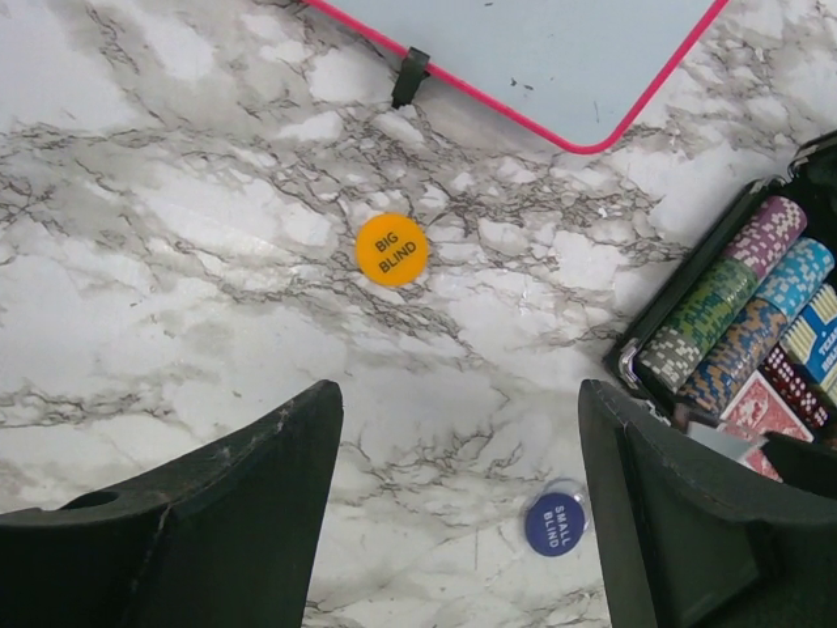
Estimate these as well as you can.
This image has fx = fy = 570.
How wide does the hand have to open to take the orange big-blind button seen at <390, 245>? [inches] Just about 1.9 in.
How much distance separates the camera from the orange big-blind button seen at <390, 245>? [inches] Somewhere near 14.9 in.
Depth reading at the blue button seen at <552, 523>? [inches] That's 16.6 in.
